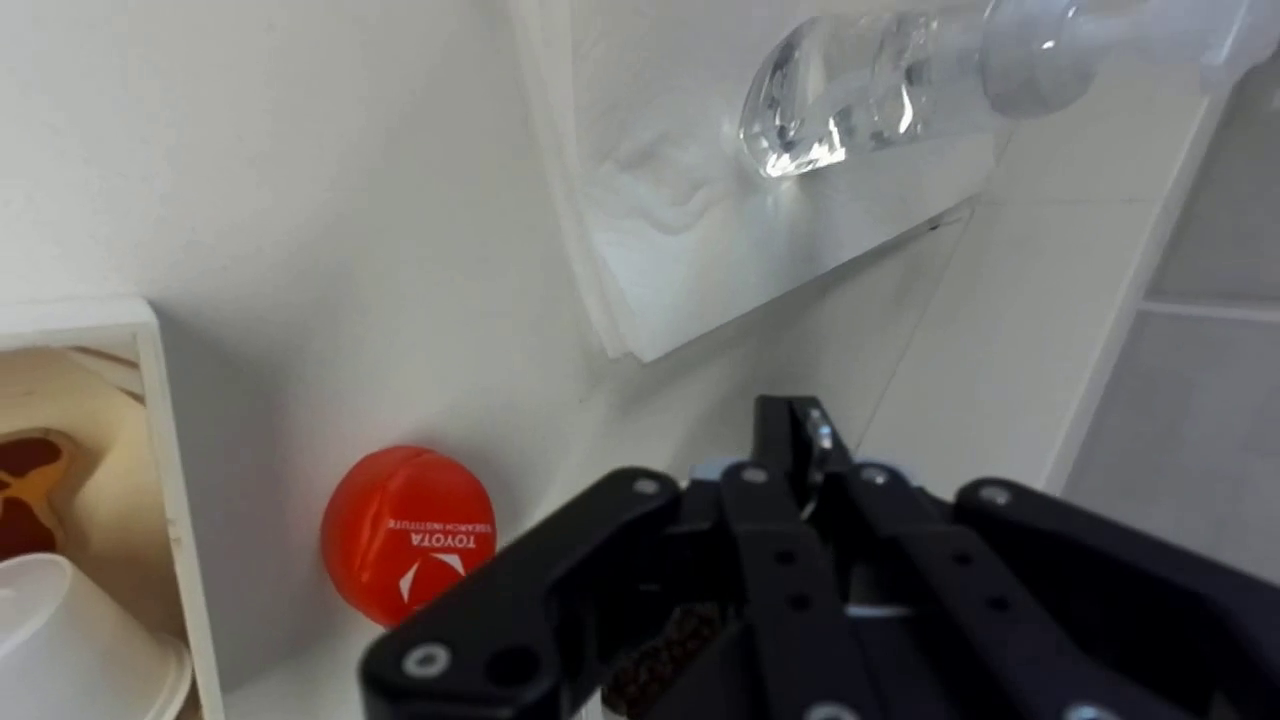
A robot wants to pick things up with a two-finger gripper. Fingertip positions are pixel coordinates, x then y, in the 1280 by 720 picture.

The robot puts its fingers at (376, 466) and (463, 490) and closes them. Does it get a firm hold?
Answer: No

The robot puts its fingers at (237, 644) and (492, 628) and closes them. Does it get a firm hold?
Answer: No

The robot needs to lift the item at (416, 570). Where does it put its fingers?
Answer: [[324, 430], [456, 579]]

